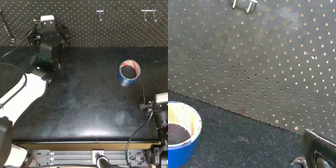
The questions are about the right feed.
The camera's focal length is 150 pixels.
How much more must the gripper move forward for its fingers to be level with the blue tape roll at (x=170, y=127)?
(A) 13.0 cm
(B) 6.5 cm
A
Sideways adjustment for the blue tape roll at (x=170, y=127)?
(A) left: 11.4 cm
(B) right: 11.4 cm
A
